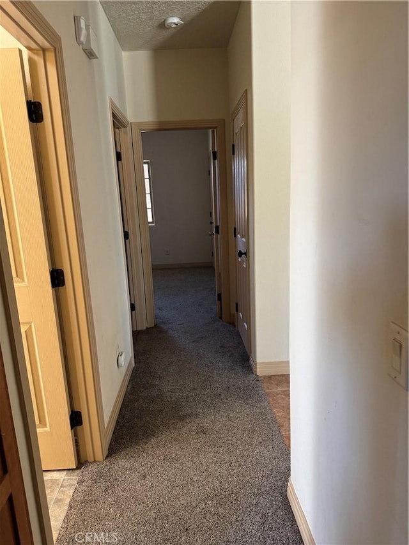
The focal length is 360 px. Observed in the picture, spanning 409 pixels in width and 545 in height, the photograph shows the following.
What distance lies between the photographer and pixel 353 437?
942mm

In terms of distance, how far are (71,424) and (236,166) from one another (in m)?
2.48

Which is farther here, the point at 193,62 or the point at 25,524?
the point at 193,62

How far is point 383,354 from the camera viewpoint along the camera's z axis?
776 millimetres

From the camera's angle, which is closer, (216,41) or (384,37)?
(384,37)

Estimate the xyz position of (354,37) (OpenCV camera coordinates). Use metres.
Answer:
(0.35, -0.55, 0.83)

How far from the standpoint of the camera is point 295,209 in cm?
135

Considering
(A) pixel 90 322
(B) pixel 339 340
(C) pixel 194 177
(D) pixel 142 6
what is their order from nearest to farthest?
(B) pixel 339 340 < (A) pixel 90 322 < (D) pixel 142 6 < (C) pixel 194 177

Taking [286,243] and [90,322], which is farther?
[286,243]

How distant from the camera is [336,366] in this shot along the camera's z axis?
3.41ft

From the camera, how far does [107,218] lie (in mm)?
2422

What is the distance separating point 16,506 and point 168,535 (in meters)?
0.75

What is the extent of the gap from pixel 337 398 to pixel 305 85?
100cm

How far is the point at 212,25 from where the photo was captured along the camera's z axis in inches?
115

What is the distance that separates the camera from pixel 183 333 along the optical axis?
375cm

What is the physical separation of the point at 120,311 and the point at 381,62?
2348 millimetres

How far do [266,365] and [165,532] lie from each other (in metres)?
1.50

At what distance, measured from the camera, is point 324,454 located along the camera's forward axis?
1175 millimetres

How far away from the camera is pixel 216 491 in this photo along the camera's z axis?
1707 mm

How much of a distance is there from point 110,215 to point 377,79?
206 cm

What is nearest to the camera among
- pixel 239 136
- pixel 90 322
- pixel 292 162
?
pixel 292 162

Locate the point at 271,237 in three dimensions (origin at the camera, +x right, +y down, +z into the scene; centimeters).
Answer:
(50, -26, 265)

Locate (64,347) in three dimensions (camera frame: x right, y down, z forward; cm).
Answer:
(-72, 39, 183)
